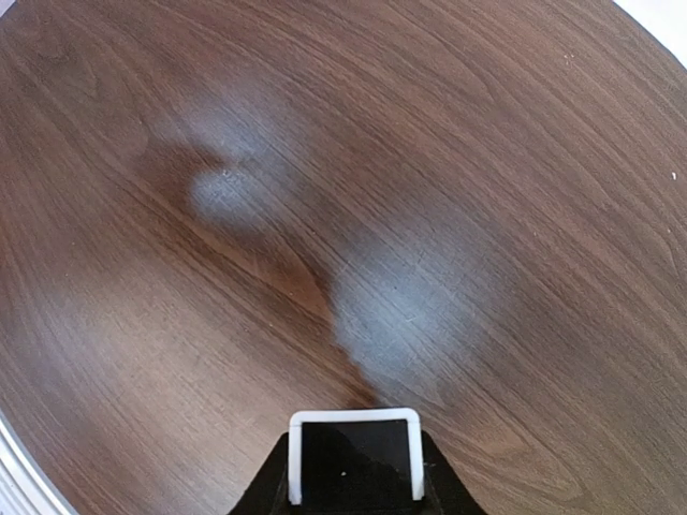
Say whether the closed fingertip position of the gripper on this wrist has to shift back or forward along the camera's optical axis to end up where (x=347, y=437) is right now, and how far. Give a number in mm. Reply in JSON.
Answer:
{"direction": "back", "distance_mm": 19}

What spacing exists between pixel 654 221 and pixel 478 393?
0.647ft

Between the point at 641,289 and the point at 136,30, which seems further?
the point at 136,30

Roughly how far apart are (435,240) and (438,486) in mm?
165

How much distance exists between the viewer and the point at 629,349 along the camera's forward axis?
203 mm

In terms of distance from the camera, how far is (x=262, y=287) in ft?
0.697

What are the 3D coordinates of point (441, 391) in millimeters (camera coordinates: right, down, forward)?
(55, 81, 202)

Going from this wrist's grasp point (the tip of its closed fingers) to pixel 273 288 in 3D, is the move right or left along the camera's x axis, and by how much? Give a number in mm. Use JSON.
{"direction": "left", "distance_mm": 46}

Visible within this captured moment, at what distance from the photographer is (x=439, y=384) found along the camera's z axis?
203 millimetres

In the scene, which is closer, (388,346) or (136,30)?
(388,346)

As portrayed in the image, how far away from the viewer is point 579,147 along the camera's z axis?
0.225 meters

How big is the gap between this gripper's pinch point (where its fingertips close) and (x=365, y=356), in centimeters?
11.4

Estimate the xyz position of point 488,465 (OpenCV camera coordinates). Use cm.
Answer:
(8.9, 13.4, 19.4)

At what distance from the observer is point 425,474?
70 millimetres

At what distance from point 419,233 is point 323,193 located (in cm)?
6.3

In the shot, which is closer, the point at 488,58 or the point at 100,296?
the point at 100,296

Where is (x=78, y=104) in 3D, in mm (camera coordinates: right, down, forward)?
(-233, -130, 236)

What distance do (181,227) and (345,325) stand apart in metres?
0.121

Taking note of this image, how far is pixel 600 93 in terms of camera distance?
23.3cm

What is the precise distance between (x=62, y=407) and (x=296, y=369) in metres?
0.193

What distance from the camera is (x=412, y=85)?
0.759ft

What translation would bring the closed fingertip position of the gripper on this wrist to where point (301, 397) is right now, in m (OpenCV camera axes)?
(-0.030, 0.029, 0.111)

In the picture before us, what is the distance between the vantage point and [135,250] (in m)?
0.216

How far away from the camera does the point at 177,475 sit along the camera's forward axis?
19.4 cm

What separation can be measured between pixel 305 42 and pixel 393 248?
16.7 centimetres
